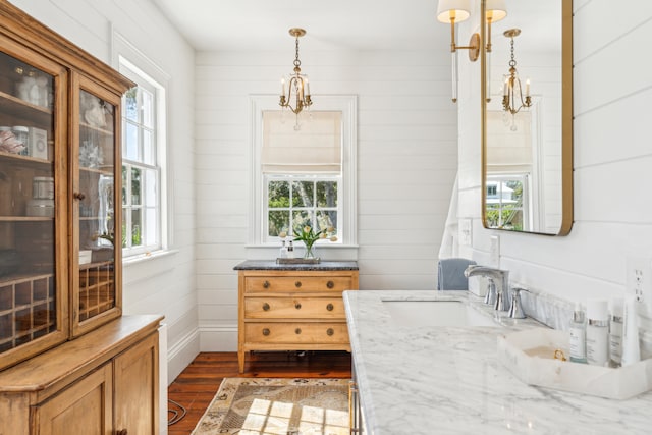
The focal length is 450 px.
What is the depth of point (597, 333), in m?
0.905
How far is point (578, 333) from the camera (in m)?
0.922
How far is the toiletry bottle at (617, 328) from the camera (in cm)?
93.8
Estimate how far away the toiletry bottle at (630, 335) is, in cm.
87.6
